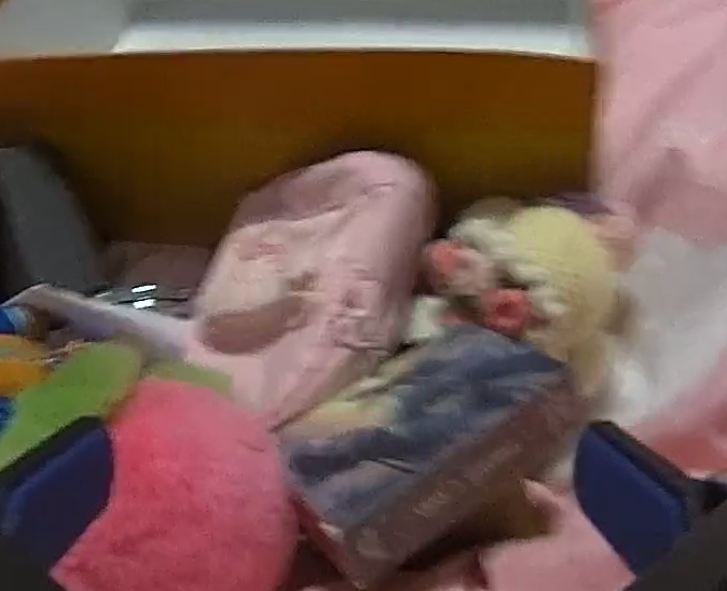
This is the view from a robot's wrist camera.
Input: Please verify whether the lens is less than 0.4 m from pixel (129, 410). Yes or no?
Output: Yes.
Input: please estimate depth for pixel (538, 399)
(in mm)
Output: 239 mm.
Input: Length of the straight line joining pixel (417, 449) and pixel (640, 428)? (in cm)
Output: 9.8 cm.
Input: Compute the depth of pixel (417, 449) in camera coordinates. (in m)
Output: 0.233 m.
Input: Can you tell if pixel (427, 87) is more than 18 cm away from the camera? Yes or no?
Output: Yes.
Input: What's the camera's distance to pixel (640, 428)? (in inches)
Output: 11.1 in.
